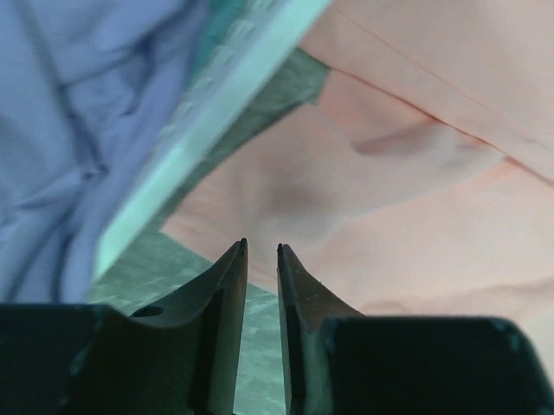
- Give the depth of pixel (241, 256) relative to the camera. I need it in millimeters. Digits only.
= 125
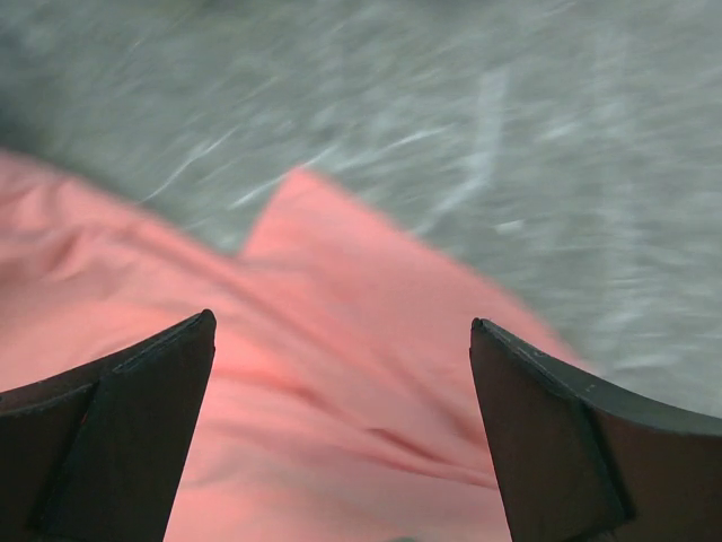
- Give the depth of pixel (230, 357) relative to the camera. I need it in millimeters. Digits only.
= 284
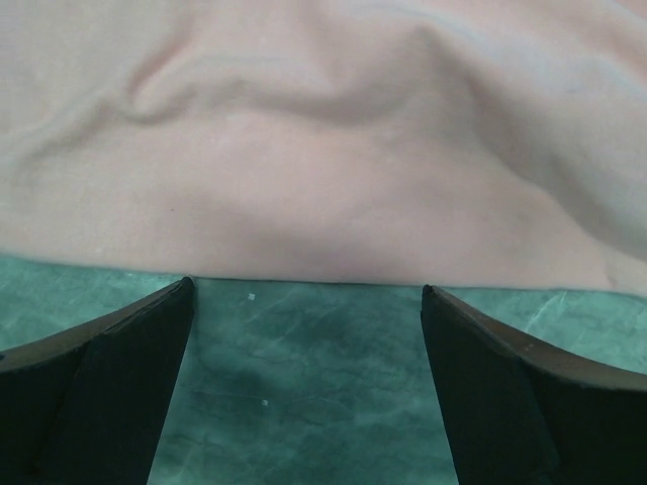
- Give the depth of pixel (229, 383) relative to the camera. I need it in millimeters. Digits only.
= 157
